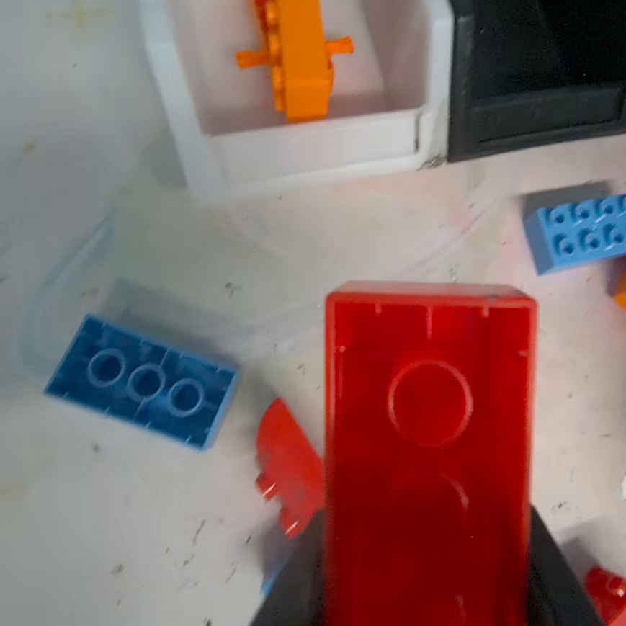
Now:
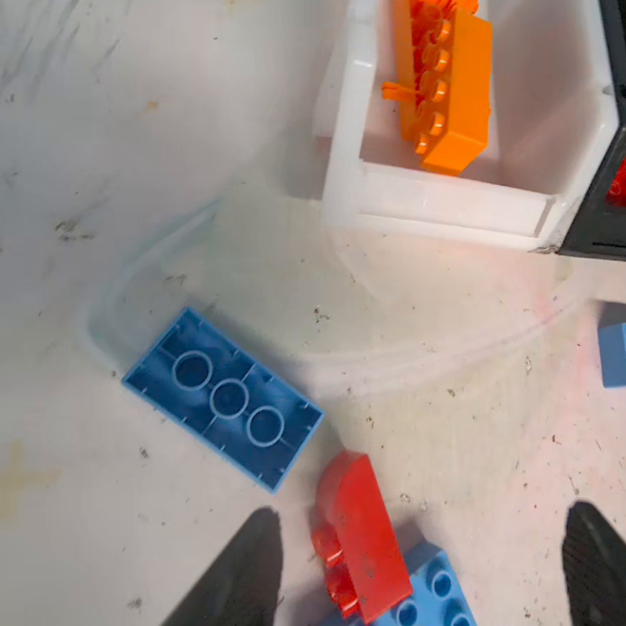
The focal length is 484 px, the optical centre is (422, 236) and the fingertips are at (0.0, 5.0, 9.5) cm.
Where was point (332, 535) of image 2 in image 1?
[267, 476]
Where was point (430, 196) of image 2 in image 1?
[291, 148]
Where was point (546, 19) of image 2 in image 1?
out of view
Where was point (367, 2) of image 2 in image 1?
out of view
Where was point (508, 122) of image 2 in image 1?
[384, 47]
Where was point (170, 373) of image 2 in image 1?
[88, 374]
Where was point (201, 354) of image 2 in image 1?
[112, 351]
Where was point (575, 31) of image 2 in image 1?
out of view
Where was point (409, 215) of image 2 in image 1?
[282, 172]
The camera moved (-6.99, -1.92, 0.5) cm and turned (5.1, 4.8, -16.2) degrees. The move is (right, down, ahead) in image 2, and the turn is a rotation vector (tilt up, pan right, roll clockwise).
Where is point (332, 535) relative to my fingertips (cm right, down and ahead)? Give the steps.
Match in image 1: (267, 476)
Lens distortion: small
With the camera's turn undone = (267, 476) rotated by (-5.1, -4.8, 16.2) degrees = (139, 478)
Parallax in x = 139 − 332 = -193 px
Pixels from centre = 139 − 422 = -283 px
Depth = (focal length × move right − pixels from centre × move ahead) / parallax = (484 × (-6.99) − (-283) × 0.5) / (-193) = (-3383.16 − (-141.5)) / (-193) = -3241.66 / (-193) = 16.8 cm
Right of the camera ≈ -3.1 cm
Down from the camera ≈ 9.7 cm
Offset = (right, down, depth) − fingertips = (-3.1, 9.7, 16.8) − (0.0, 5.0, 9.5) = (-3.1, 4.7, 7.3) cm
Would the fingertips close on that exact spot? no
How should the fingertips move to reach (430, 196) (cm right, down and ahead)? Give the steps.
Match in image 1: (291, 148)
Lens distortion: small
With the camera's turn undone = (291, 148) rotated by (-5.1, -4.8, 16.2) degrees = (274, 151)
Parallax in x = 274 − 430 = -156 px
Pixels from centre = 274 − 422 = -148 px
Depth = (focal length × move right − pixels from centre × move ahead) / parallax = (484 × (-6.99) − (-148) × 0.5) / (-156) = (-3383.16 − (-74)) / (-156) = -3309.16 / (-156) = 21.2 cm
Right of the camera ≈ 0.3 cm
Down from the camera ≈ -1.6 cm
Offset = (right, down, depth) − fingertips = (0.3, -1.6, 21.2) − (0.0, 5.0, 9.5) = (0.3, -6.6, 11.7) cm
Would the fingertips close on that exact spot? no
